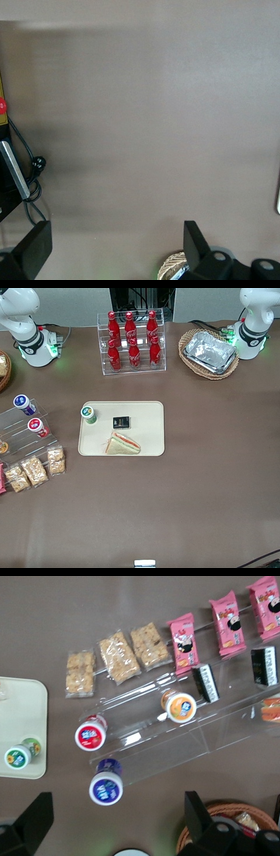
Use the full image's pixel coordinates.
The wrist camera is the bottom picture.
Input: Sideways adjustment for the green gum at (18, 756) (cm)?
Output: 25.9 centimetres to the left
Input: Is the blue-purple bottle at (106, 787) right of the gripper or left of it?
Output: left
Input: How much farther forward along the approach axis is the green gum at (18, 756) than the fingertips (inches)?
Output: 13.7 inches
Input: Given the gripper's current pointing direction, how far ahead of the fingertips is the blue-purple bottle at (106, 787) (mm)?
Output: 205 millimetres
